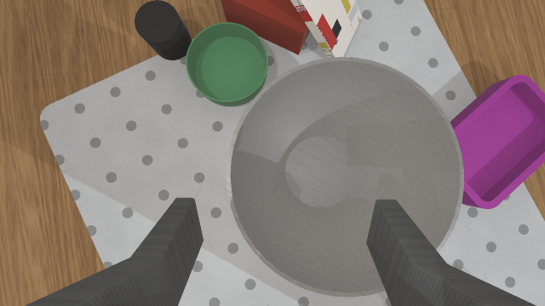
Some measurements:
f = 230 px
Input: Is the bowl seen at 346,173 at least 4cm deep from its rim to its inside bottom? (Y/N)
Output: Y
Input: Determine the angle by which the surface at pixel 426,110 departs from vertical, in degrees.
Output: 9°
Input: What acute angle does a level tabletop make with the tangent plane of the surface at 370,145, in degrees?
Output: 50°
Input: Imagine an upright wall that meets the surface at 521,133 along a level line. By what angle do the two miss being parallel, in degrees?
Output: 90°
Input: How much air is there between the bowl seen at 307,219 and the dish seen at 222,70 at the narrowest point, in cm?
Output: 3cm
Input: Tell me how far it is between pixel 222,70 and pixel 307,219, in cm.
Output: 14cm
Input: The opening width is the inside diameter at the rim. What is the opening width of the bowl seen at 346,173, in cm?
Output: 13cm
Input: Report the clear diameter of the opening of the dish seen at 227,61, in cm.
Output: 6cm
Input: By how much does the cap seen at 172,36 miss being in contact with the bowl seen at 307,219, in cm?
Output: 9cm
